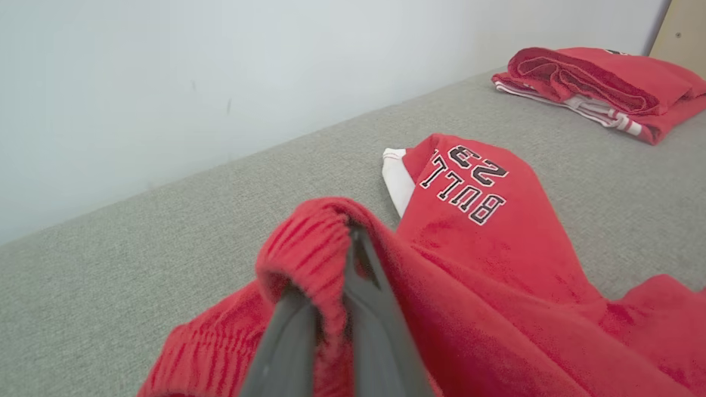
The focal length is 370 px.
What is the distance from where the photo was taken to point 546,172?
0.998 feet

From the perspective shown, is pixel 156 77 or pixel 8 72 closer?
pixel 8 72

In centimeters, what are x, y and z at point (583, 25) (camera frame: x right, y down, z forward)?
(54.2, -40.8, 89.7)

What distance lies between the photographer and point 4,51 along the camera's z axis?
0.312 metres

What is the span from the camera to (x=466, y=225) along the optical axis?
224 mm

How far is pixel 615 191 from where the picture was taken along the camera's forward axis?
0.284 meters

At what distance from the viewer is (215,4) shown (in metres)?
0.412

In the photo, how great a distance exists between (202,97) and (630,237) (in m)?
0.447

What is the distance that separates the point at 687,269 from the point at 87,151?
1.769ft

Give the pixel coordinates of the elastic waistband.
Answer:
[307, 237]

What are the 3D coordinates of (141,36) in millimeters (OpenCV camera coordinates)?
(-224, -173, 380)

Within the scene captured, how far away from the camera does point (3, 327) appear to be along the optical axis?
0.189m

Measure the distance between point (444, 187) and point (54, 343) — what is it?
24.1 centimetres

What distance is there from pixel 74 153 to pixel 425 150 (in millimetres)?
379

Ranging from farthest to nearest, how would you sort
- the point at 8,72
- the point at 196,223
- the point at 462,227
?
the point at 8,72 → the point at 196,223 → the point at 462,227

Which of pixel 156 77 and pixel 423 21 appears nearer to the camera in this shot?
pixel 156 77

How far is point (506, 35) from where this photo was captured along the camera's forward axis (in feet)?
2.444

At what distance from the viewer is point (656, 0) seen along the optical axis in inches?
42.29
